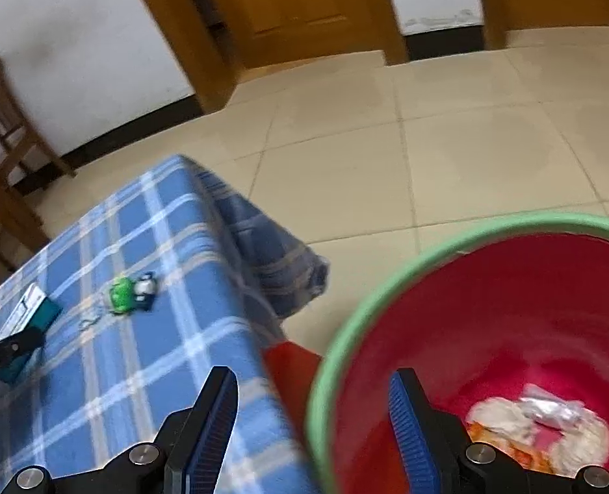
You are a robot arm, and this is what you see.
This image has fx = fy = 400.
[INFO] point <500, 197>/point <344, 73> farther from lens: Point <344, 73>
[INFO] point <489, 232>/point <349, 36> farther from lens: Point <349, 36>
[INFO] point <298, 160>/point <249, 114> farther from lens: Point <249, 114>
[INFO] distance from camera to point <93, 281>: 0.31 m
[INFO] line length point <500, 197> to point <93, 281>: 0.94 m
